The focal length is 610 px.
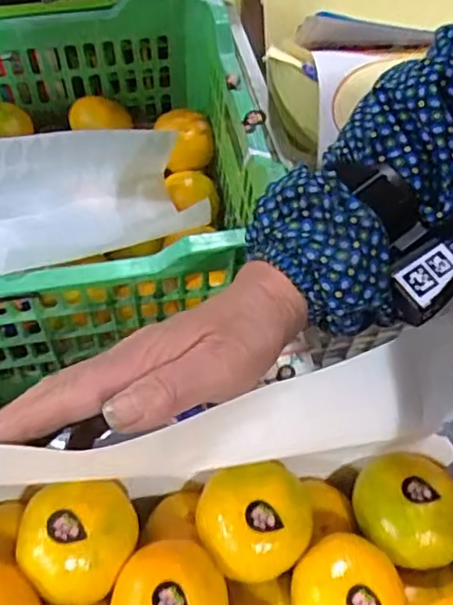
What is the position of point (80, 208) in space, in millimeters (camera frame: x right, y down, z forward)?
(-131, -85, 539)

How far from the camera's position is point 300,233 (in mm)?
330

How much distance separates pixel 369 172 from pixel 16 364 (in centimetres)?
35.5

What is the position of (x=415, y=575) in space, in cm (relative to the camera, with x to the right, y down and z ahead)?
(11.7, 16.6, 39.5)

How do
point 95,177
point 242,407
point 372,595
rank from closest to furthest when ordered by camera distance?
point 242,407 → point 372,595 → point 95,177

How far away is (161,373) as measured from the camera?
28.7 centimetres

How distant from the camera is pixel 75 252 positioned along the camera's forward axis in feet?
1.666

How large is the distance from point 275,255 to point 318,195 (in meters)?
0.041

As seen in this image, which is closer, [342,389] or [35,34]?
[342,389]

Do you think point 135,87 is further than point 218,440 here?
Yes

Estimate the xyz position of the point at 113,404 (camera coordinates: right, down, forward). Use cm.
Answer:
(-5.0, 4.5, 27.6)

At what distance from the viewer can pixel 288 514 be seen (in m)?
0.380

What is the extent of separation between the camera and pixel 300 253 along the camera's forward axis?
0.327 meters

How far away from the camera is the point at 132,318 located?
50.6 centimetres

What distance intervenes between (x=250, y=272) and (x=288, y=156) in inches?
10.10

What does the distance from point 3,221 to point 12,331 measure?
0.090 m

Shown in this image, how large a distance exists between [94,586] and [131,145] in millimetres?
370

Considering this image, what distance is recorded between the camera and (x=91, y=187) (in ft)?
1.828

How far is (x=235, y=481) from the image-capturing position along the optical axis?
0.389 meters

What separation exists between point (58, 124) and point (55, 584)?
489 millimetres

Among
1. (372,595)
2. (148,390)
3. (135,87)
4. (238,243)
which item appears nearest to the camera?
(148,390)

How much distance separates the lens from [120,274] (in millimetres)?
425
